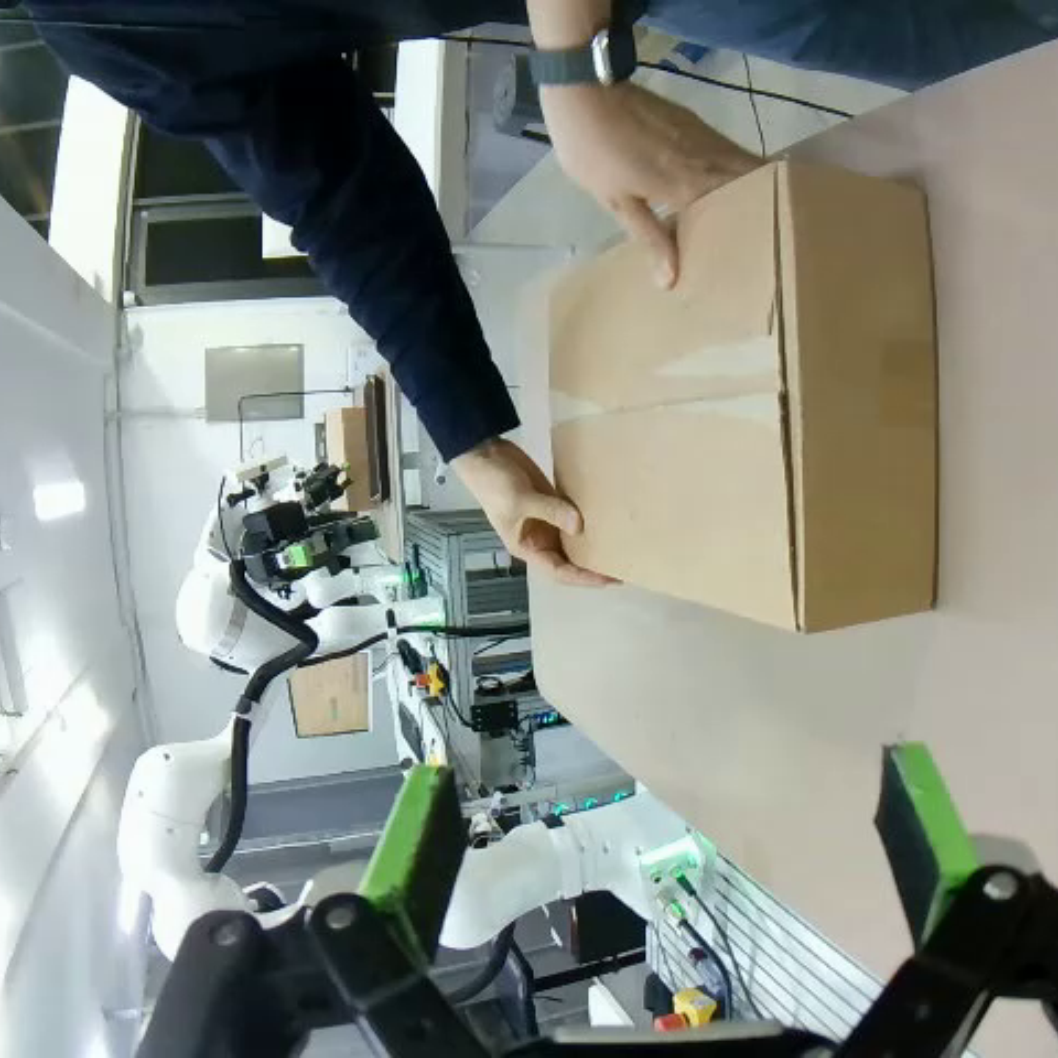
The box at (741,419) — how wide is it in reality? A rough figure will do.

9 in.

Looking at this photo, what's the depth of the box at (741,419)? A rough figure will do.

16 in.

